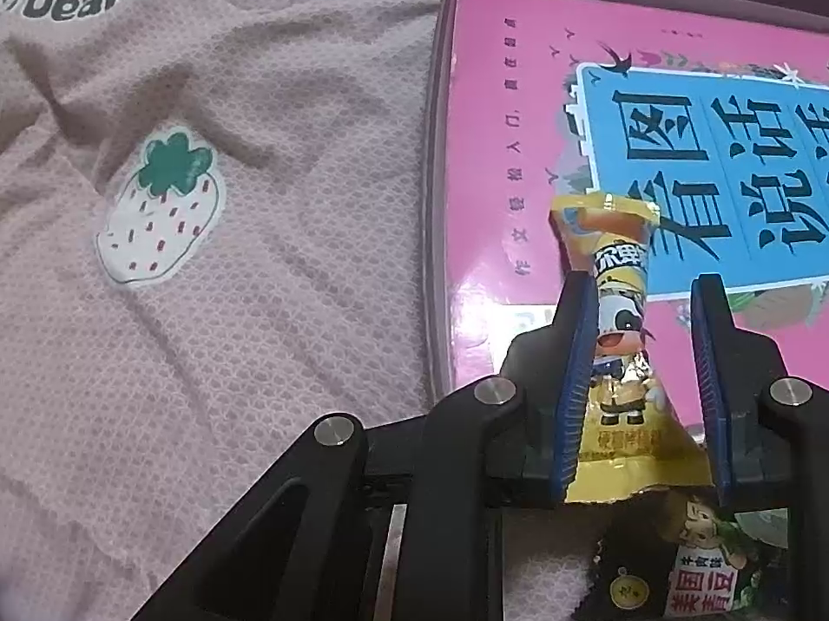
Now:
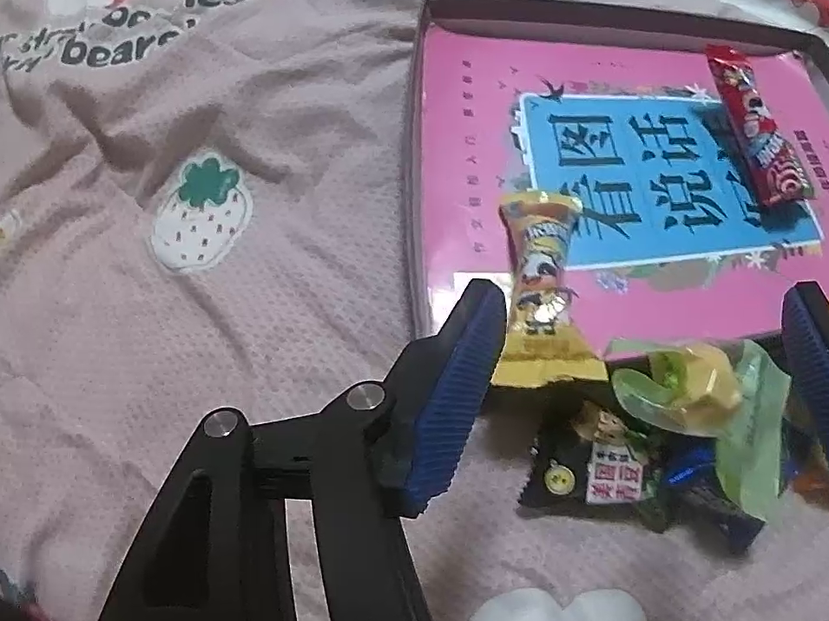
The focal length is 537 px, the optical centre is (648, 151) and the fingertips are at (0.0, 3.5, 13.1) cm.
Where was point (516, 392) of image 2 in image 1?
[586, 506]
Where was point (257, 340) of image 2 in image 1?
[217, 390]
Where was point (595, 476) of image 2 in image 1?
[676, 586]
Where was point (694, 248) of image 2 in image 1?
[794, 272]
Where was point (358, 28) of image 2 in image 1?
out of view
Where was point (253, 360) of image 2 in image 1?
[212, 418]
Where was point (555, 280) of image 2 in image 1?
[641, 339]
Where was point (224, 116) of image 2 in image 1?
[195, 80]
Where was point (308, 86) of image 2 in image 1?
[306, 43]
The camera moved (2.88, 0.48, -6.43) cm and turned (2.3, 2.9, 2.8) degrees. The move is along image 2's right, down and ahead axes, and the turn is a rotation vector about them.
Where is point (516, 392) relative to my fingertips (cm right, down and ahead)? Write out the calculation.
Same point in image 1: (586, 506)
Lens distortion: too large to triangulate
Depth ≈ 19.3 cm
Right of the camera ≈ -5.3 cm
Down from the camera ≈ 9.6 cm
Offset = (right, down, depth) - fingertips = (-5.3, 9.6, 19.3) - (0.0, 3.5, 13.1) = (-5.3, 6.1, 6.2) cm
Between the fingers? no
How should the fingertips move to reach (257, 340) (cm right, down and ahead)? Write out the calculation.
Same point in image 1: (217, 390)
Lens distortion: too large to triangulate
Depth ≈ 16.5 cm
Right of the camera ≈ -15.9 cm
Down from the camera ≈ 7.7 cm
Offset = (right, down, depth) - fingertips = (-15.9, 7.7, 16.5) - (0.0, 3.5, 13.1) = (-15.9, 4.2, 3.4) cm
Between the fingers? no
